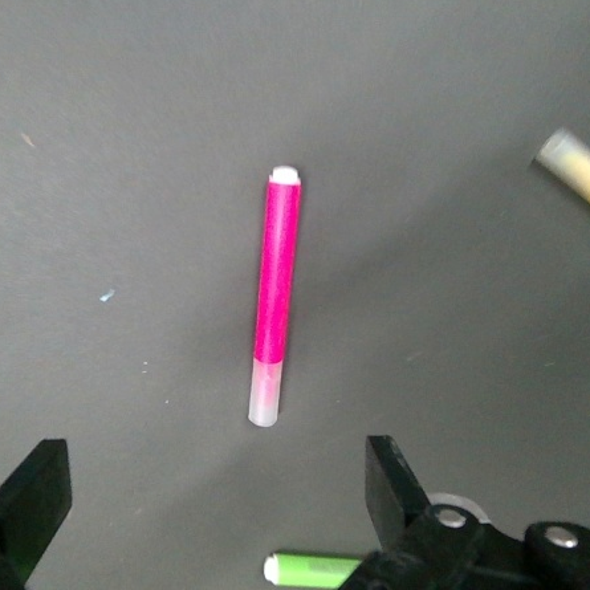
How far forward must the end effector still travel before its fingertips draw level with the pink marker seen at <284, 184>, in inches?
3.8 inches.
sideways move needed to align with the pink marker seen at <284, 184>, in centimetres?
Right: 2.6 centimetres.
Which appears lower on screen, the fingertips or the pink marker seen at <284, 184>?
The fingertips.
